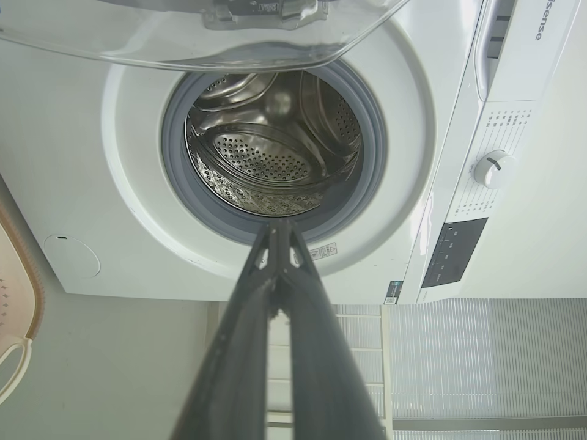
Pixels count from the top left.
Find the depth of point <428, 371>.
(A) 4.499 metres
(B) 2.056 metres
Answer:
B
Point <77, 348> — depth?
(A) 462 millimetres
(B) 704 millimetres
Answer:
B
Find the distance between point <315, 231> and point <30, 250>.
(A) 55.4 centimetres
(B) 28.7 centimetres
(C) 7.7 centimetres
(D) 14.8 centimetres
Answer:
A
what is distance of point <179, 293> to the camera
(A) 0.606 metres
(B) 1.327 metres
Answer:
A
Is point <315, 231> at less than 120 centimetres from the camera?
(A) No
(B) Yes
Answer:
B
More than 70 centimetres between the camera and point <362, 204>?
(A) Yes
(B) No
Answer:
B
